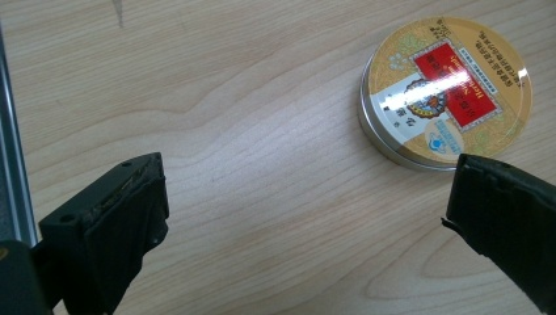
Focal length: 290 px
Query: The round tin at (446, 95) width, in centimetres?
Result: 7.1 cm.
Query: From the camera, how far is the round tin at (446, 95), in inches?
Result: 4.8 in.
